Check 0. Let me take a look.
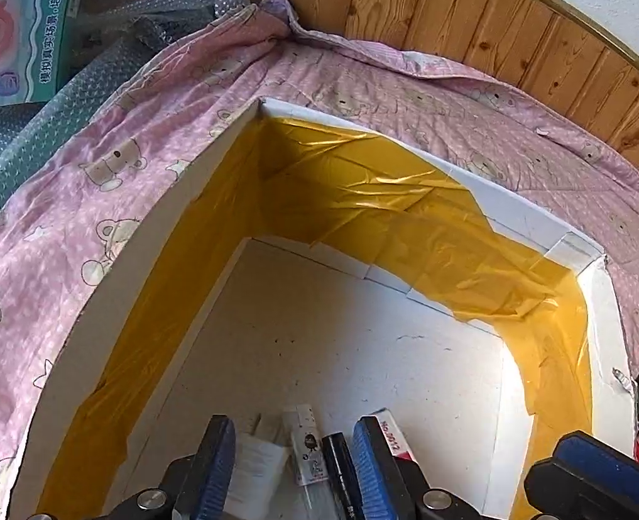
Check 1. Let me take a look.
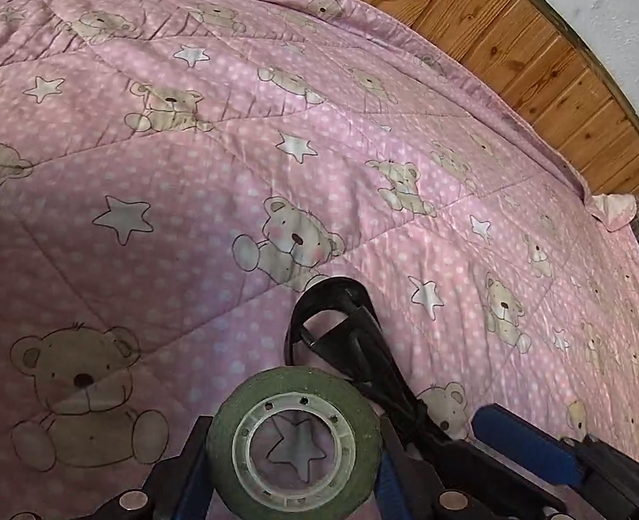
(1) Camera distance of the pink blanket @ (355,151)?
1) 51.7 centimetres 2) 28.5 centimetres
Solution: 2)
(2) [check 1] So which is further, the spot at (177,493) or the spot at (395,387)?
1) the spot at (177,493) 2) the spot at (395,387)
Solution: 2)
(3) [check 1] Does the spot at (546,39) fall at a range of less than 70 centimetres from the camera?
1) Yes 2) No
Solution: 1)
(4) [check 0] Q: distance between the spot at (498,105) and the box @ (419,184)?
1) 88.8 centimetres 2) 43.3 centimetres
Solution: 2)
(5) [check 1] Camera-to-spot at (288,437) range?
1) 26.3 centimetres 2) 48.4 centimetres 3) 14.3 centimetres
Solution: 3)
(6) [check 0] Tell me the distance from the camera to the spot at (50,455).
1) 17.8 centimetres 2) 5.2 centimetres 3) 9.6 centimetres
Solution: 3)
